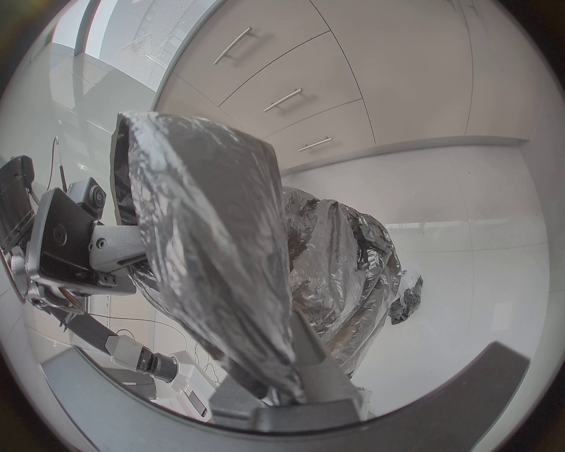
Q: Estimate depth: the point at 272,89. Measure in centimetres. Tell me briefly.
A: About 37.8 cm from the camera.
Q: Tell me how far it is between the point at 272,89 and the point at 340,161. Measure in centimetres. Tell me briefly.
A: About 49.2 cm.
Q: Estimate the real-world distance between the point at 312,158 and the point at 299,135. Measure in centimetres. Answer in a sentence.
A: I get 14.5 cm.
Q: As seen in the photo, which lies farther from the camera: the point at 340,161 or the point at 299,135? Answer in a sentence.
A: I'd go with the point at 340,161.
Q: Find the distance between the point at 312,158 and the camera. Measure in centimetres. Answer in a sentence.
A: The camera is 67.3 cm from the point at 312,158.
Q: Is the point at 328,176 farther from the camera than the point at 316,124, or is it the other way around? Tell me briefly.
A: Looks like the point at 328,176.
